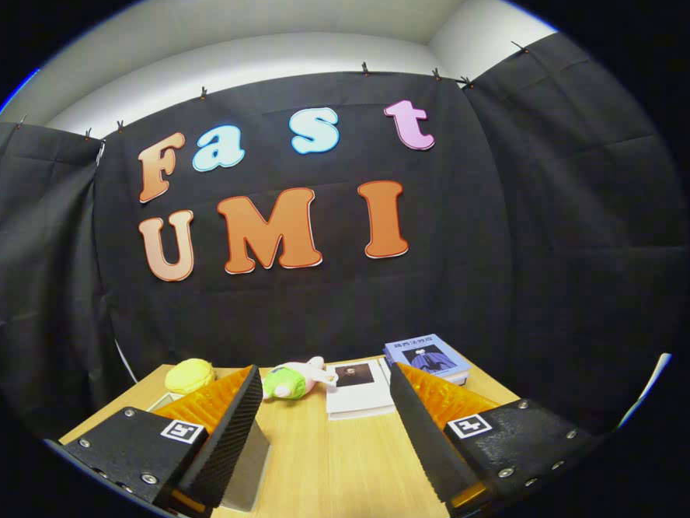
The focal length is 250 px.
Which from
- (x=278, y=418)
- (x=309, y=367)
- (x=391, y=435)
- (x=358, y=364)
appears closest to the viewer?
(x=391, y=435)

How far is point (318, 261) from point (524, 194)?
860 millimetres

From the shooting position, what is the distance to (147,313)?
2.723 feet

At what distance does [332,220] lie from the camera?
867 mm

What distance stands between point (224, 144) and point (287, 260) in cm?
59.4

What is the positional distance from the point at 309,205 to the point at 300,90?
0.61m

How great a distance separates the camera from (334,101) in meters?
0.85

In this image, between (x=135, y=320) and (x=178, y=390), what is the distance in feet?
1.82

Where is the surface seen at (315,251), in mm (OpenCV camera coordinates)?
(-102, -29, 866)

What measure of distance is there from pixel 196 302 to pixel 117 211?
0.65m

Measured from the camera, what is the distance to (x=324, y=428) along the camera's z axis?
44.8cm

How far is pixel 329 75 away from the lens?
0.85 m

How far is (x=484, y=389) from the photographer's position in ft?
1.63

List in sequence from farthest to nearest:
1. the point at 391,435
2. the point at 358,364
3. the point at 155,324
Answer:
the point at 155,324 > the point at 358,364 > the point at 391,435

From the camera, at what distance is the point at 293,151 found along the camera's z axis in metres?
0.84

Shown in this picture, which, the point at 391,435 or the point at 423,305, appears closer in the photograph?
the point at 391,435

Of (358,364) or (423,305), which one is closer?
(358,364)

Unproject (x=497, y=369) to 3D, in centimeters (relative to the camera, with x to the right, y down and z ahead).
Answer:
(68.3, 54.7, 87.1)

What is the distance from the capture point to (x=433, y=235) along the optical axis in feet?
2.95

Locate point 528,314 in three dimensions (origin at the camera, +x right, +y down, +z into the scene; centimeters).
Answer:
(73.2, 24.4, 79.3)

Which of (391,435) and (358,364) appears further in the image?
(358,364)

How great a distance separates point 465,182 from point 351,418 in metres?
0.97

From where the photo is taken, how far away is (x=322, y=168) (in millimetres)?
855
